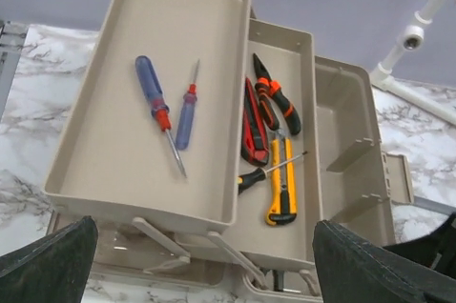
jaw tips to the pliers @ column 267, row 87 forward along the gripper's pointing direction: 36.5 cm
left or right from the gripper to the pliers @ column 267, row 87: right
